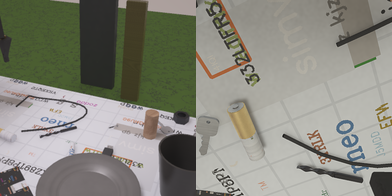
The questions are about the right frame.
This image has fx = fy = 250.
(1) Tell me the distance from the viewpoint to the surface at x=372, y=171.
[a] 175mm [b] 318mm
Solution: b
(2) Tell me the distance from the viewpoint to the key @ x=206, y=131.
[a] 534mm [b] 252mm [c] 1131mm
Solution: b
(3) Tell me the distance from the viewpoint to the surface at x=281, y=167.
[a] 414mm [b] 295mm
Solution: b
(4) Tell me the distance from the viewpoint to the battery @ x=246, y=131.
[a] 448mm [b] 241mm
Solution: b
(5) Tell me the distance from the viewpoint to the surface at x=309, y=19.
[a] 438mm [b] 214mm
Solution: b
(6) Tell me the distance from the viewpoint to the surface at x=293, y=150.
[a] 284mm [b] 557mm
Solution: a
